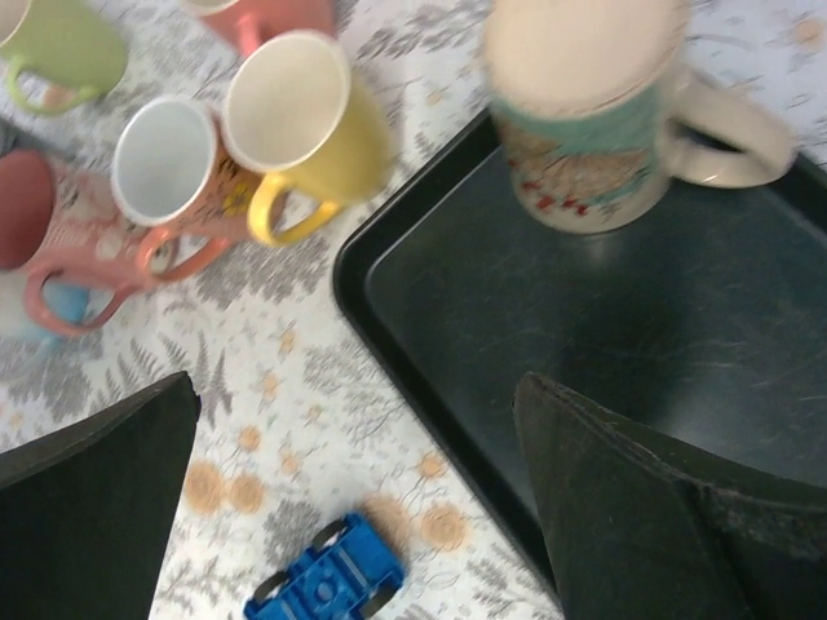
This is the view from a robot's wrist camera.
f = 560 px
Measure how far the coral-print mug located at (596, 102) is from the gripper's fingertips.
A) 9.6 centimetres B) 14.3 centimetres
B)
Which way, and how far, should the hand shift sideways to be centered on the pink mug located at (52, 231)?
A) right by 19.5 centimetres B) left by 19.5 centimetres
B)
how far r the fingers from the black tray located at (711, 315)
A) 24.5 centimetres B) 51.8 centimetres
A)
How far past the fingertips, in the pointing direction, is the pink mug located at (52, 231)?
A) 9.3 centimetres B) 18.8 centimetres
B)
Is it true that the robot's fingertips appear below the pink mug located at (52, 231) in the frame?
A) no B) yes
B)
